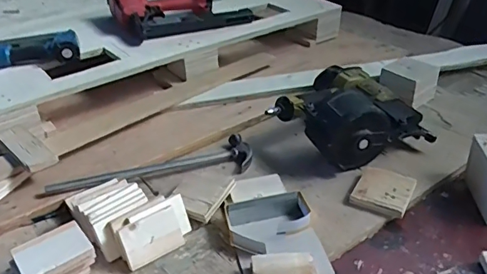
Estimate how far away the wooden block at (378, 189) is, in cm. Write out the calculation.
Opposite edges: (356, 183), (409, 201)
Physical size parallel to the image plane ≈ 9.4 cm
Size in the image = √((409 - 356)² + (201 - 183)²) = 56 px
Focal length ≈ 470 px
Distance from the camera = focal length × physical size / size in the image = 470 × 9.4 / 56 = 78.9 cm
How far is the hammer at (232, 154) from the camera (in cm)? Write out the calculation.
Opposite edges: (46, 185), (251, 160)
Physical size parallel to the image plane ≈ 36.3 cm
Size in the image = √((251 - 46)² + (185 - 160)²) = 207 px
Distance from the camera = focal length × physical size / size in the image = 470 × 36.3 / 207 = 82.4 cm
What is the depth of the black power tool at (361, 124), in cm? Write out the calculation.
Opposite edges: (265, 111), (435, 139)
Physical size parallel to the image plane ≈ 33.2 cm
Size in the image = √((435 - 265)² + (139 - 111)²) = 172 px
Distance from the camera = focal length × physical size / size in the image = 470 × 33.2 / 172 = 90.7 cm
